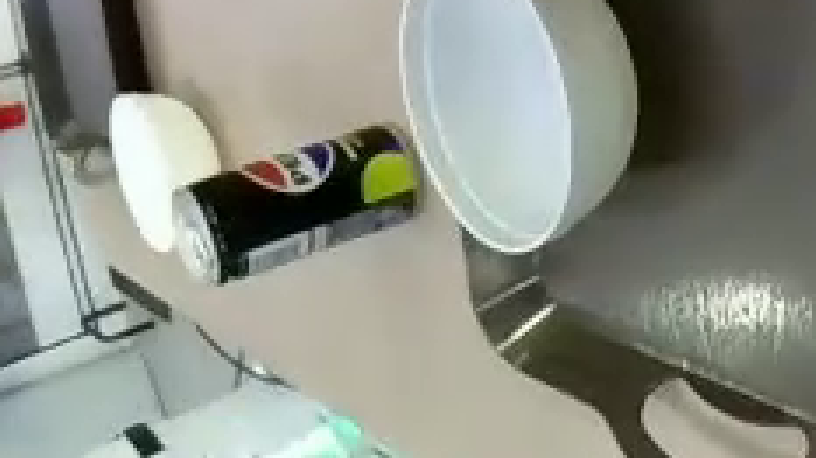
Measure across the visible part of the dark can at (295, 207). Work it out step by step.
Real span ≈ 5.1 cm
Edges: (278, 154), (311, 253)
Span in pixels = sqrt((311 - 278)^2 + (253 - 154)^2) = 104 px
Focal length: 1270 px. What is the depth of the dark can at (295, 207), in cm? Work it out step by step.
Depth = focal length * real span / span in pixels = 1270 * 5.1 / 104 = 62.3 cm
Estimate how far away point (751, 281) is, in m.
0.444
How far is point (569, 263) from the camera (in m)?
0.532
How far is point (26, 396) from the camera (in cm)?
422.4
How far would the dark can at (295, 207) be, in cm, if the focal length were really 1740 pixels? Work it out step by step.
Depth = focal length * real span / span in pixels = 1740 * 5.1 / 104 = 85.3 cm
